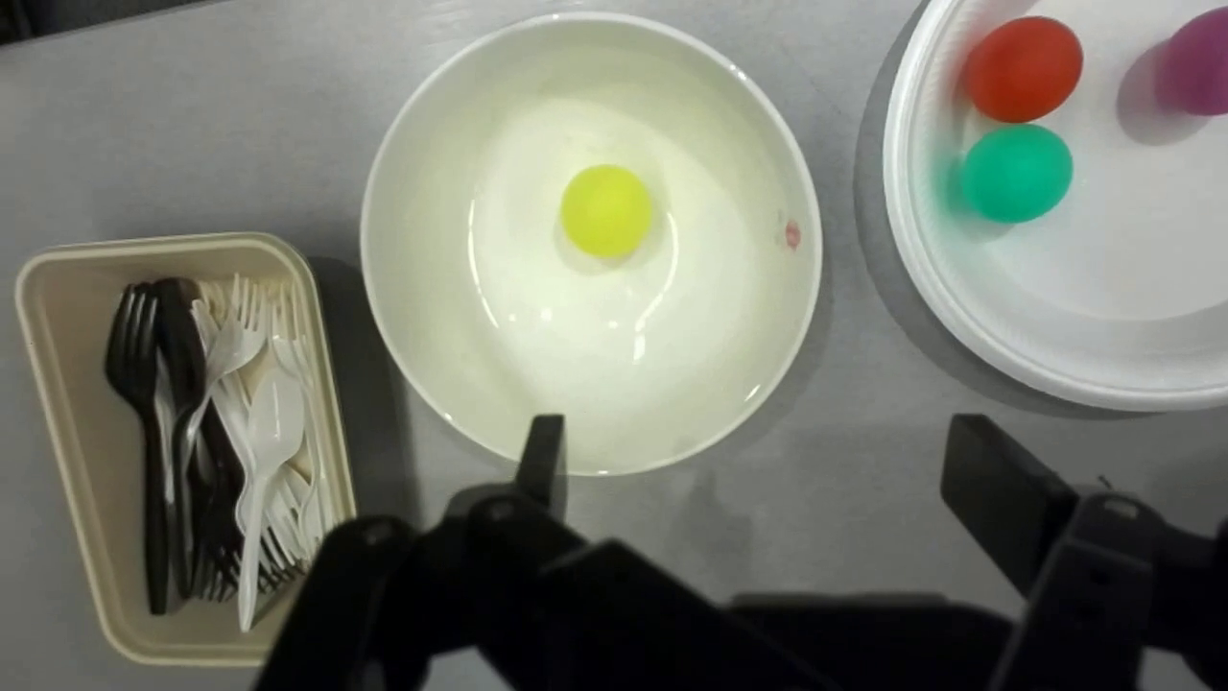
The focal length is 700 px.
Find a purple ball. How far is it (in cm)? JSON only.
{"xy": [1192, 84], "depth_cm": 27.0}
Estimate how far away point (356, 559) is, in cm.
10.2
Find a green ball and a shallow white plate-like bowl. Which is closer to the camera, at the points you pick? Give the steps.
Green ball: pixel (1017, 176), depth ≈ 27.2 cm
Shallow white plate-like bowl: pixel (1080, 296), depth ≈ 31.0 cm
Depths: 27.2 < 31.0
Closer: green ball
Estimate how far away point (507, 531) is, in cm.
11.0
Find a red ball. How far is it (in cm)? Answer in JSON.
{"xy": [1025, 63], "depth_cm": 26.4}
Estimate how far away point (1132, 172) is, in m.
0.298
